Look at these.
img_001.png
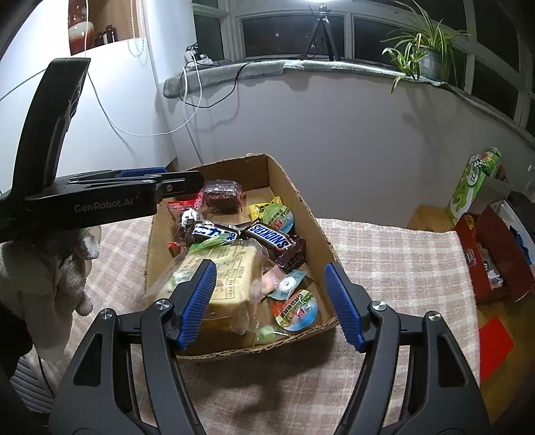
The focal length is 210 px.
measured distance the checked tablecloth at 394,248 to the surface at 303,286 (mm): 137
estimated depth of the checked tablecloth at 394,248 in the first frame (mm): 233
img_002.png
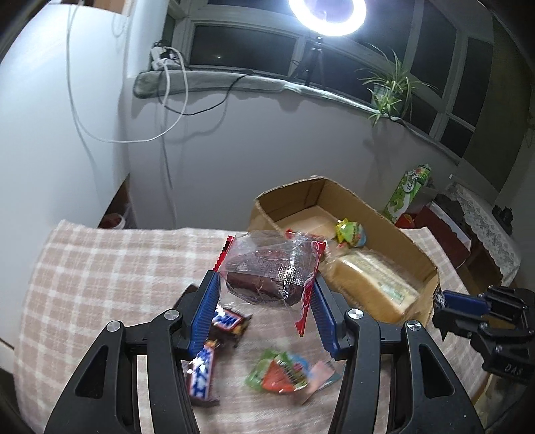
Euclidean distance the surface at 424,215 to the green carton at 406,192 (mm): 144
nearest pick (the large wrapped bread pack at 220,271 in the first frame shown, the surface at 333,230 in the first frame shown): large wrapped bread pack at 220,271 in the first frame shown
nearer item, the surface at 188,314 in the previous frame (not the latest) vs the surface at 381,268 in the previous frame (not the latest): surface at 188,314 in the previous frame (not the latest)
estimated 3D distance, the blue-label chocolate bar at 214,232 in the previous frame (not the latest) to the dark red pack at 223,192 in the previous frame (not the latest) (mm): 68
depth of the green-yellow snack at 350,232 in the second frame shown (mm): 299
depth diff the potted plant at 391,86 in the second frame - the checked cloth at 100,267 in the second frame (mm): 278
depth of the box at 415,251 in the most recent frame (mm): 249
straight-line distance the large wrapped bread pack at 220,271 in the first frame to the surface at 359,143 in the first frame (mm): 549
